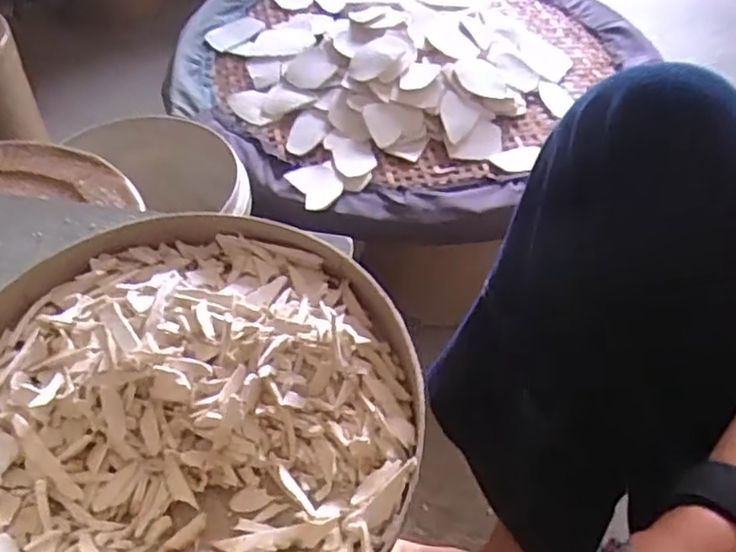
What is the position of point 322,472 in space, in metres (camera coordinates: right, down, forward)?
(-0.028, 0.117, 0.389)

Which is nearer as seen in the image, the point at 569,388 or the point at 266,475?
the point at 266,475

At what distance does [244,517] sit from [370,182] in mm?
609

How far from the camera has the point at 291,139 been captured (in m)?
0.969

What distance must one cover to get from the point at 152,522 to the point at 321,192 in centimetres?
59.4

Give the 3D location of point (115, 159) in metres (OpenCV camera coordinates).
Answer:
(-0.372, -0.172, 0.928)

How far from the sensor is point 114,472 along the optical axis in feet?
1.250

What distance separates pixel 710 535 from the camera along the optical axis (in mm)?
279

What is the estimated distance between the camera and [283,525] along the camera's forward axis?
0.373 m

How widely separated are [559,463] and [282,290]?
0.770ft

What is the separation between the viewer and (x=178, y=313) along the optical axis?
0.432 m

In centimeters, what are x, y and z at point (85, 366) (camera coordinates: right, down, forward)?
(-17.8, 5.7, 40.0)

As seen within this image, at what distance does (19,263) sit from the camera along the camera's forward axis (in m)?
0.493

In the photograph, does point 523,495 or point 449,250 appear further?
point 449,250

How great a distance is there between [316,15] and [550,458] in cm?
88.7

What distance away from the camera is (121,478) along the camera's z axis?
0.379 m

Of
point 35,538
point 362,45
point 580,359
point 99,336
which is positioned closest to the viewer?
point 35,538

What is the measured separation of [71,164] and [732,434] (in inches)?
21.92

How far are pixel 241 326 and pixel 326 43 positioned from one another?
0.743 metres

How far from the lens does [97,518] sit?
369 millimetres

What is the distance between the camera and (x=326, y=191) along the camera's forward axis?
2.947ft

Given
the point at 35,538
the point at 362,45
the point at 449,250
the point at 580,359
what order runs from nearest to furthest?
the point at 35,538, the point at 580,359, the point at 449,250, the point at 362,45

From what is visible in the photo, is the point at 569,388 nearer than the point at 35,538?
No
